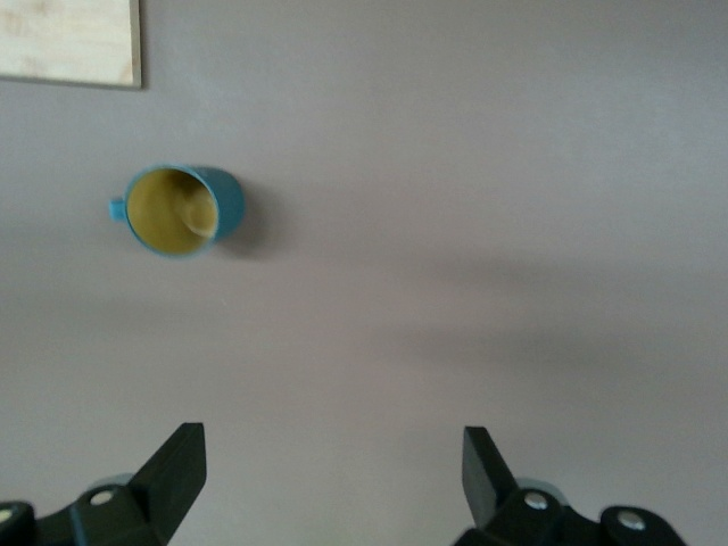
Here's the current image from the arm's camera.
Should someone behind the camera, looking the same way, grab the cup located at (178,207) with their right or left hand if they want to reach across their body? right
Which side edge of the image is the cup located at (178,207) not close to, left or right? right
